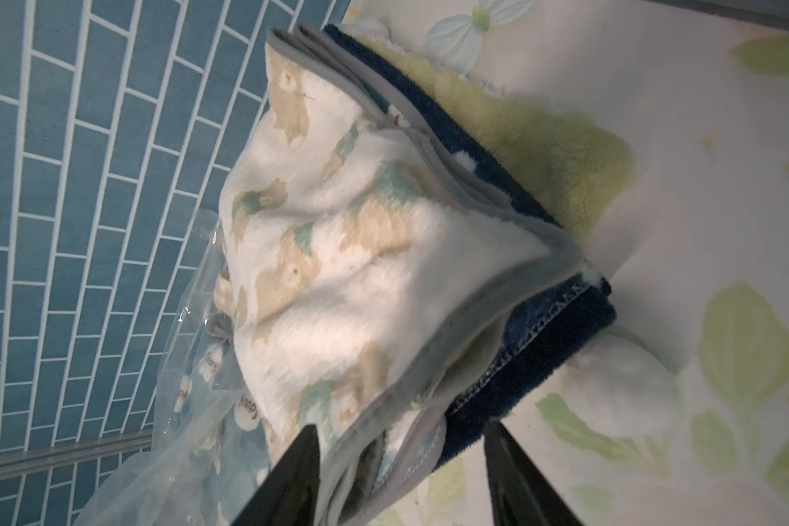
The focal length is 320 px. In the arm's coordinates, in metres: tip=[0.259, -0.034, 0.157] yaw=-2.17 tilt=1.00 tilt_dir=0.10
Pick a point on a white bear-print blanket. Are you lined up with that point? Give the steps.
White bear-print blanket: at (353, 256)
Going straight down, the gripper lands at: (526, 394)
Error right in the image ≈ -0.058 m
Error up in the image ≈ 0.065 m
Image right, in the arm's axes = (cos(yaw), sin(yaw)) = (cos(-2.17), sin(-2.17)) = (-0.564, -0.826)
Image up, in the arm's axes = (-sin(yaw), cos(yaw)) = (0.826, -0.564)
Move = error right × image right + error up × image up = -0.058 × (-0.564, -0.826) + 0.065 × (0.826, -0.564) = (0.086, 0.011) m
New position = tip + move = (0.259, -0.034) + (0.086, 0.011) = (0.345, -0.023) m
Distance to move = √(0.086² + 0.011²) = 0.087 m
Lined up (within 0.02 m)? 0.087 ≥ 0.02, so no
